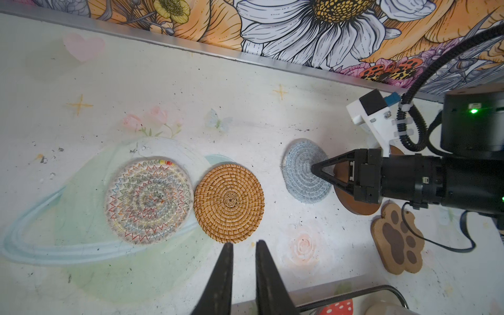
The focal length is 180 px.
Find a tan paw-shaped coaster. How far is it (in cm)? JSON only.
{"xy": [399, 246], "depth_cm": 33.4}
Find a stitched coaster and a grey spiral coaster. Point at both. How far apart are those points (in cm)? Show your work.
Stitched coaster: pixel (149, 199), depth ≈ 23.5 cm
Grey spiral coaster: pixel (308, 188), depth ≈ 29.7 cm
Gap across the image ≈ 23.3 cm
Depth gap = 29.7 − 23.5 = 6.2 cm
Straight-line distance = √(gap across the image² + depth gap²) = √(23.3² + 6.2²) = 24.1 cm
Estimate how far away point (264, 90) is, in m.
0.350
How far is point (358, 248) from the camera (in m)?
0.313
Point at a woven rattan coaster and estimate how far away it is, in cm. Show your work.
Position in the image: (228, 196)
Edge pixels: (194, 203), (264, 203)
Size in pixels = 264 − 194 = 70 px
Real size ≈ 10.5 cm
Distance = focal length × real size ÷ size in pixels = 180 × 10.5 ÷ 70 = 27.0 cm
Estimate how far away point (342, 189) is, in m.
0.269
